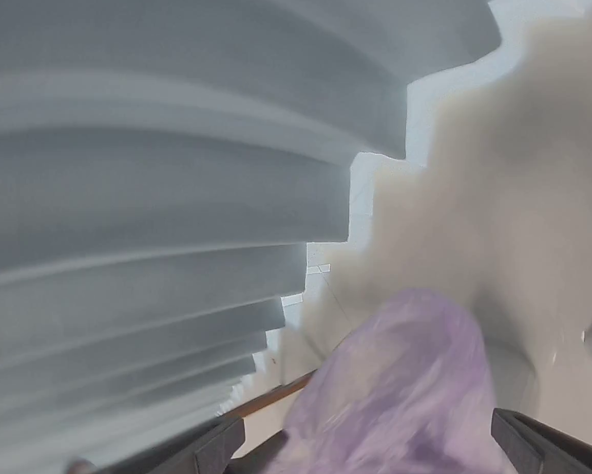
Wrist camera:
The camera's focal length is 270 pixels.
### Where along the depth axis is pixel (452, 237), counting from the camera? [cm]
39 centimetres

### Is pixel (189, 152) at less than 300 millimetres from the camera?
No

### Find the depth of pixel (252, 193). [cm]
41 centimetres

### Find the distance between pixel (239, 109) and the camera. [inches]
10 inches

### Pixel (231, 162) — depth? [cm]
39 centimetres

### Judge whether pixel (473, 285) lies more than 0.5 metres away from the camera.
No

